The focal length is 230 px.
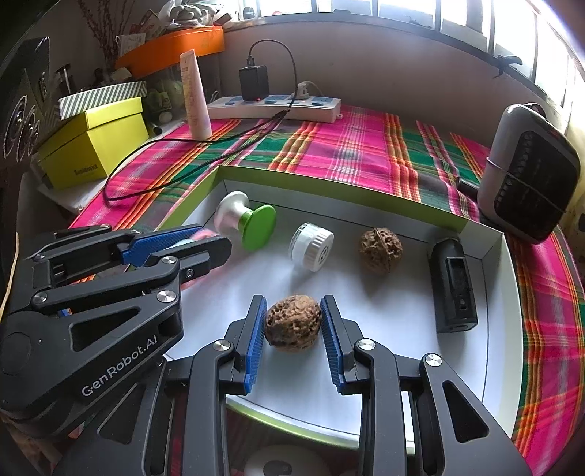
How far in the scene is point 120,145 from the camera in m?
0.29

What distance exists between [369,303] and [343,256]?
0.126 feet

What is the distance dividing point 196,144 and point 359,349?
0.33 metres

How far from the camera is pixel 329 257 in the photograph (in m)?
0.15

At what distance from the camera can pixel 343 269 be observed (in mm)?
147

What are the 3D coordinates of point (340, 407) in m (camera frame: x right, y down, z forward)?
(0.026, 0.085, 0.094)

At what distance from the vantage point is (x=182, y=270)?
9.6cm

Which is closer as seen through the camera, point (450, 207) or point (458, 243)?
point (458, 243)

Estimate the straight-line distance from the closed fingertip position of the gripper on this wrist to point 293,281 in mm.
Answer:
20

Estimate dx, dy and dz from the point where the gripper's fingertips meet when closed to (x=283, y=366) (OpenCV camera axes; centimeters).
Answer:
(-0.5, 2.9, -1.9)

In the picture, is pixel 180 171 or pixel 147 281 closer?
pixel 147 281

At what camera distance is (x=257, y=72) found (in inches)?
11.80

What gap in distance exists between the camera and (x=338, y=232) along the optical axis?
0.547 feet

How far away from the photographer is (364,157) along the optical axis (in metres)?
0.24

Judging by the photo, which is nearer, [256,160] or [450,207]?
[450,207]

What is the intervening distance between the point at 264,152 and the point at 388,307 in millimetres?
218

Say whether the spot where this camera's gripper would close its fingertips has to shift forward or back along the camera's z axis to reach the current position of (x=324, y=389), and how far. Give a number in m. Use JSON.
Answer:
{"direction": "back", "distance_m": 0.028}

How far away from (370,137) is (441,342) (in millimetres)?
276

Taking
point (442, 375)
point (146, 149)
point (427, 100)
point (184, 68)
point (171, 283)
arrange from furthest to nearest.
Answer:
point (427, 100) → point (146, 149) → point (184, 68) → point (171, 283) → point (442, 375)

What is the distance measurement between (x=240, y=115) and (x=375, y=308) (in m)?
0.38

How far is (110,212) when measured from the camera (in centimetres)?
21.1

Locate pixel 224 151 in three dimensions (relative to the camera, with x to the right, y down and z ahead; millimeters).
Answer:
(-86, -122, 265)

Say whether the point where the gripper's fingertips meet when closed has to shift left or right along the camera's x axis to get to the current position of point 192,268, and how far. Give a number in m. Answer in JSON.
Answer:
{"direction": "left", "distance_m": 0.049}

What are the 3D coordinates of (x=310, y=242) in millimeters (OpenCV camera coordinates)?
(12, -2, 129)

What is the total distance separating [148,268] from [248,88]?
381 mm

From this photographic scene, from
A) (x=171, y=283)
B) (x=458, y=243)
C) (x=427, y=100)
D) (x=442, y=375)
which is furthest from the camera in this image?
(x=427, y=100)

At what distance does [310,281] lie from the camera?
143 millimetres
